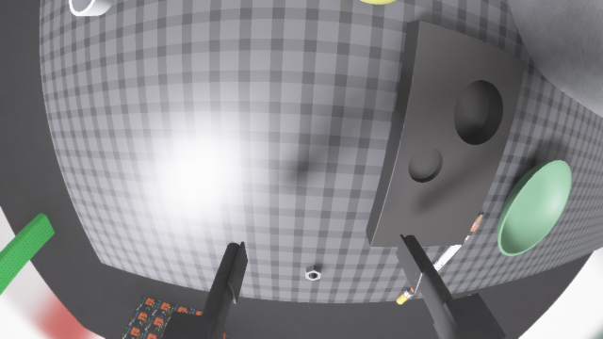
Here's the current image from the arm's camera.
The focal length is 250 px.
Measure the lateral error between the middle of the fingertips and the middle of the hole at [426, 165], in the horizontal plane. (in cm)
about 8 cm
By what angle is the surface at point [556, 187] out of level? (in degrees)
about 44 deg
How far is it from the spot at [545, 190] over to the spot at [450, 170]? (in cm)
about 15 cm
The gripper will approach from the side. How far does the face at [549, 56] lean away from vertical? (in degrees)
about 11 deg
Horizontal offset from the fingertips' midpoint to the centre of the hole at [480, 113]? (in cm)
about 13 cm
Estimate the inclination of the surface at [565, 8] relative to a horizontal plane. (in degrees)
about 84 deg
